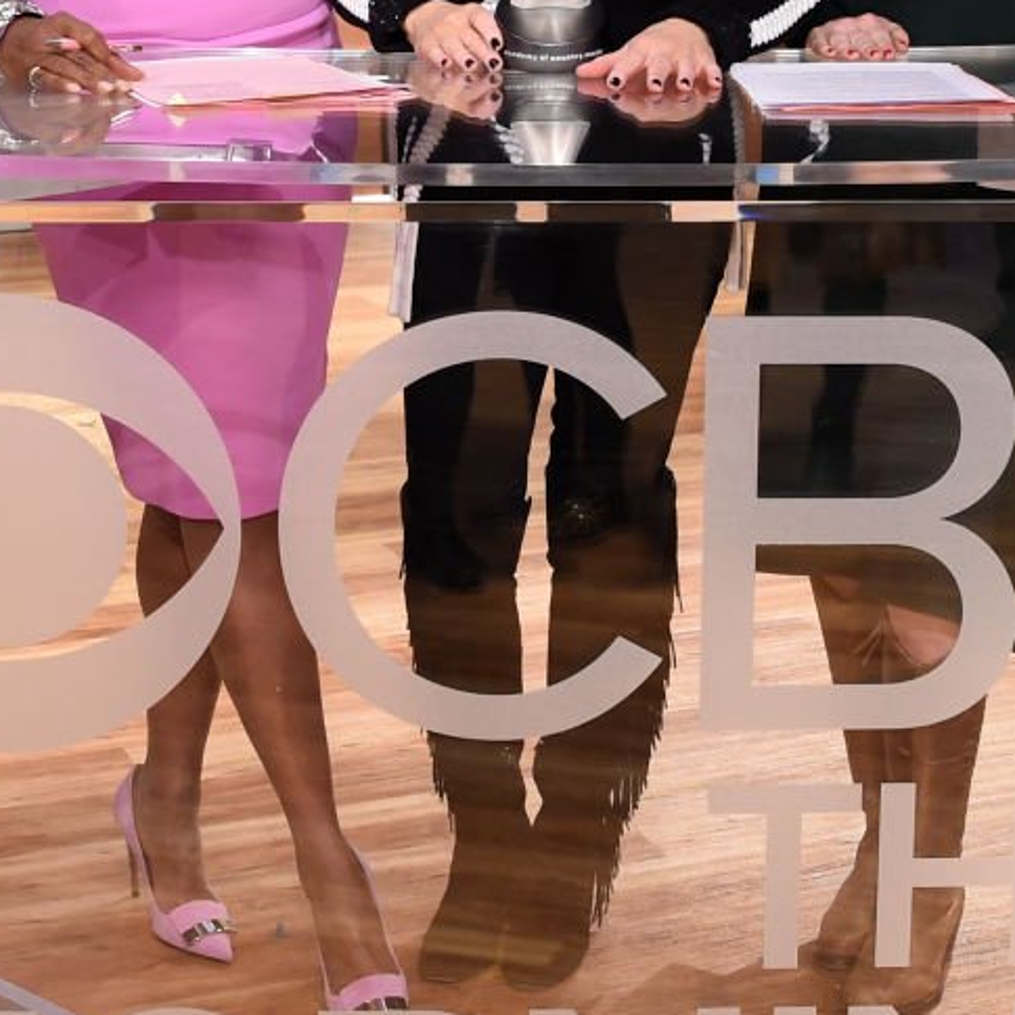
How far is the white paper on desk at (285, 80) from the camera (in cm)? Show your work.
Endpoints: (130, 94), (403, 87)
Physical span ~ 20.7 cm
Apparent span = sqrt((403 - 130)**2 + (94 - 87)**2) = 273 px
Focal length ~ 2370 px
Distance from the camera = focal length * physical span / apparent span = 2370 * 20.7 / 273 = 179.7 cm
